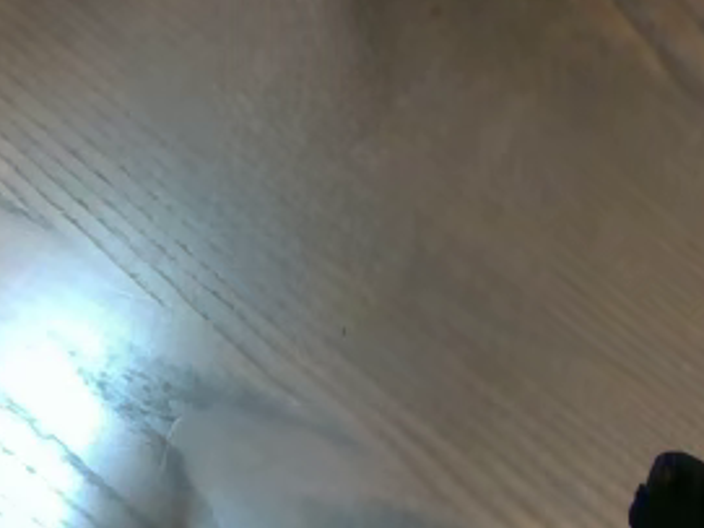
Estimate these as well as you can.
So how far is the surface at (632, 133) from the surface at (120, 214)? Use m. Leave out the unit.
=> 0.196
How far back from the lens is the surface at (123, 3)? Use m. Leave out the unit.
=> 0.305
Estimate the distance from the camera to the surface at (206, 448). Use m. Leave out the unit.
=> 0.339
Let me know the depth of the surface at (427, 92). Use m. Leave out the unit.
=> 0.322
What distance separates the surface at (123, 3) from the surface at (427, 92)? Use m. Leave out the unit.
=> 0.120
Compute the depth of the surface at (364, 146) in camera coordinates. Use m. Leave out the unit.
=> 0.324
Compute the depth of the surface at (302, 19) in camera coordinates. Use m. Leave out the unit.
=> 0.313
Taking depth into account, what's the distance between the surface at (364, 146) and the surface at (206, 448)? Use m. Leave out the unit.
=> 0.135
